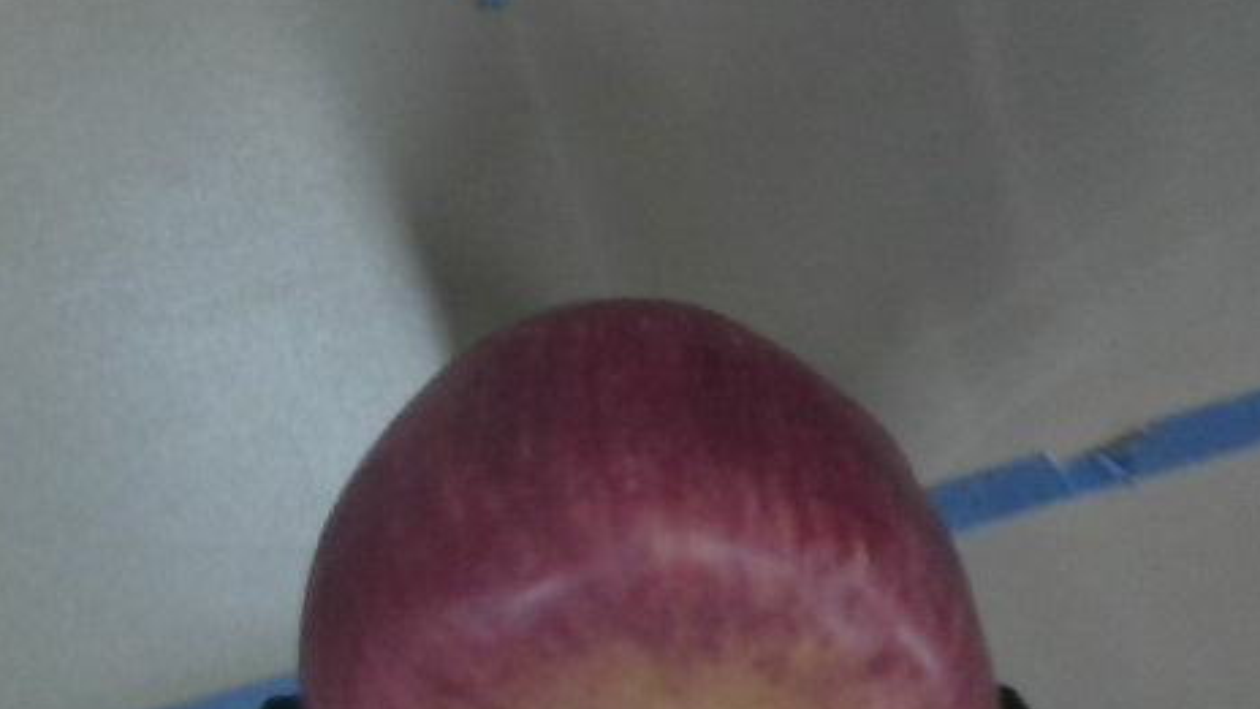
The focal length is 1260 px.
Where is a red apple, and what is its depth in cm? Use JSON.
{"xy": [647, 680], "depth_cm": 11.7}
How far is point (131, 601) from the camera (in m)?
0.21
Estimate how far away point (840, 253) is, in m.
0.19
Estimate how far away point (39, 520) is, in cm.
20.2
